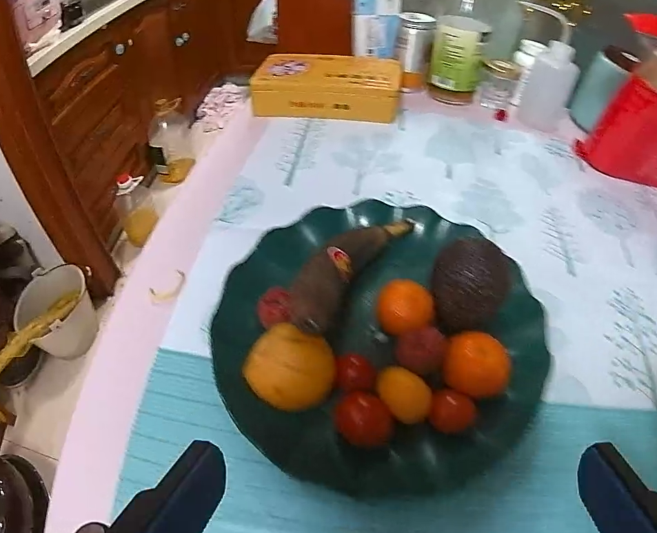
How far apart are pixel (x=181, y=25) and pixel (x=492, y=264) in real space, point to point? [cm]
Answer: roughly 174 cm
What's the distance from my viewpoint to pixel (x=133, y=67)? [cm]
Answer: roughly 126 cm
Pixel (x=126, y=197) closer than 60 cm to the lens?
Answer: no
